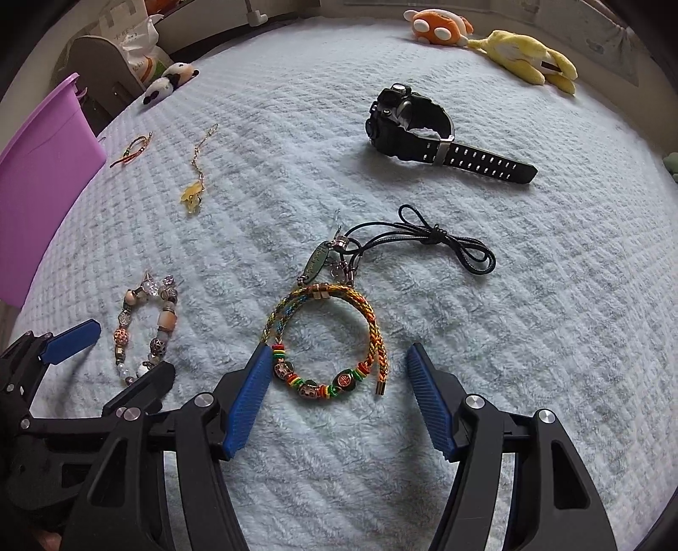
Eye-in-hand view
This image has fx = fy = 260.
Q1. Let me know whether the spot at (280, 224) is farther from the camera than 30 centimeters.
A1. No

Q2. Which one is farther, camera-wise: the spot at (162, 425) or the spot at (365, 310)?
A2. The spot at (365, 310)

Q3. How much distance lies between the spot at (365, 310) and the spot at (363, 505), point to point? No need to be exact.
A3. 9 centimeters

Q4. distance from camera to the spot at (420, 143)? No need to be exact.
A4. 15 centimeters

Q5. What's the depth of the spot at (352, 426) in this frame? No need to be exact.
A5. 10 centimeters

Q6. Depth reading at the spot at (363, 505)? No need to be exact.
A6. 8 centimeters

